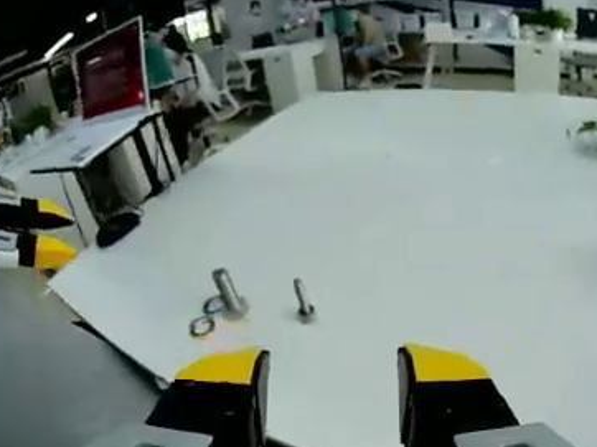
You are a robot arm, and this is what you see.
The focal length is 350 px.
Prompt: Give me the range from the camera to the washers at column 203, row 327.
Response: 41.9 centimetres

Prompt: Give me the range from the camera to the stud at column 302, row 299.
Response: 38.5 centimetres

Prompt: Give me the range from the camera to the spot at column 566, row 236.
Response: 39.3 centimetres

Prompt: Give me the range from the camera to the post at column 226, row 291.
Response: 40.4 centimetres

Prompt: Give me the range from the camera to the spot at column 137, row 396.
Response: 34.3 centimetres

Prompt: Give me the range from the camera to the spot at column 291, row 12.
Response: 475.0 centimetres

